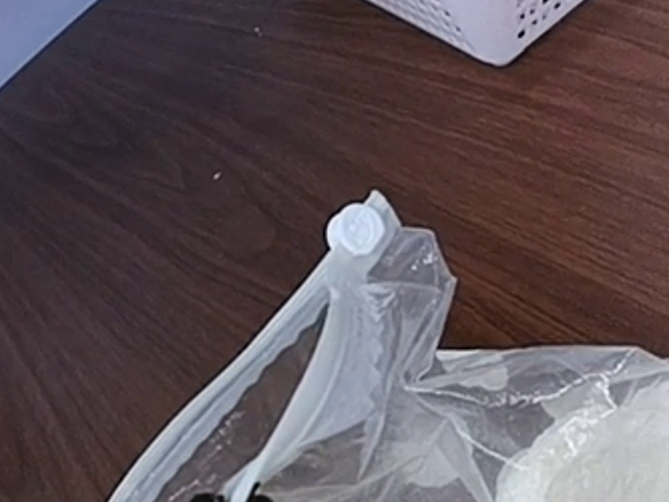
Of pixel (565,215) and pixel (386,75), the one nearer the lens is pixel (565,215).
Of pixel (43,39) and pixel (521,185), the one nearer the lens is pixel (521,185).
Of pixel (529,440) and pixel (123,362), the one nearer the lens is pixel (529,440).
Pixel (163,233) lies at roughly 15.9 inches from the camera.
In the real scene, pixel (529,440) and pixel (386,75) are separated by 10.5 inches, point to point.
